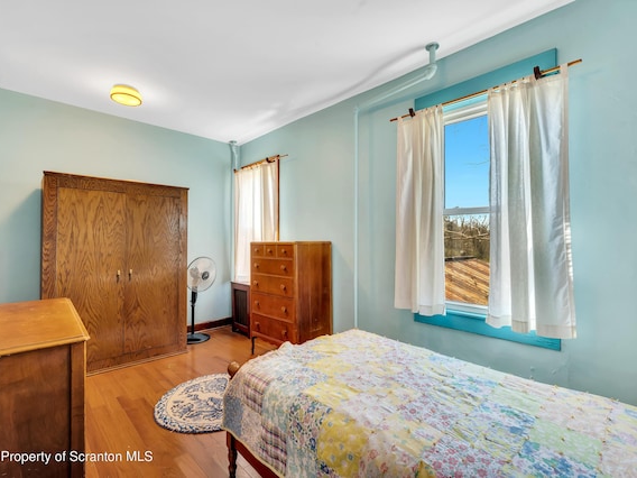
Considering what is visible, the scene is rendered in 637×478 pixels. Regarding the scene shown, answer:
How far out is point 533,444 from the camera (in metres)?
1.04

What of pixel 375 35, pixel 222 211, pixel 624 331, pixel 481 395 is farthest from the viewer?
pixel 222 211

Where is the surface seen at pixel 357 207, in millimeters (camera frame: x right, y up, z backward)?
(394, 328, -3083)

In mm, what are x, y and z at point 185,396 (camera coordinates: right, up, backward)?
(-1127, -1333, -2534)

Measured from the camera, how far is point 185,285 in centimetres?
355

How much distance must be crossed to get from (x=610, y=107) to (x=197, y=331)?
4779mm

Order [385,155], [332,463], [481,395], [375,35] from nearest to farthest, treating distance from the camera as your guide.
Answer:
1. [332,463]
2. [481,395]
3. [375,35]
4. [385,155]

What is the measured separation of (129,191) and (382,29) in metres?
2.86

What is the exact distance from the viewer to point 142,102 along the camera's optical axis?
10.9ft

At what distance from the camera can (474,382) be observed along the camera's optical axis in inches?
59.2

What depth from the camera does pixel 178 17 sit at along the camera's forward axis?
2056 mm

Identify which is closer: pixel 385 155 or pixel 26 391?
pixel 26 391

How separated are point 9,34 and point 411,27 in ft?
9.69

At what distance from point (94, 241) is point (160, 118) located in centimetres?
174

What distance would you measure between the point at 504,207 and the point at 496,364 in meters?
1.12

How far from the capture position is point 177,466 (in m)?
1.76

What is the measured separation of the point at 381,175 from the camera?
2890 millimetres

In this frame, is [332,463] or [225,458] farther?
[225,458]

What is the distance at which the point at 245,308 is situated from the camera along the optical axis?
428 cm

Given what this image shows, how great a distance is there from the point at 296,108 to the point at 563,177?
269 centimetres

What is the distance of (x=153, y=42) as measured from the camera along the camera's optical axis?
7.55ft

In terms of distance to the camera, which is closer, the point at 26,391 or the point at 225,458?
the point at 26,391

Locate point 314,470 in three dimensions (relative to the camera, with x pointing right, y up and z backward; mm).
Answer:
(-16, -880, -1144)
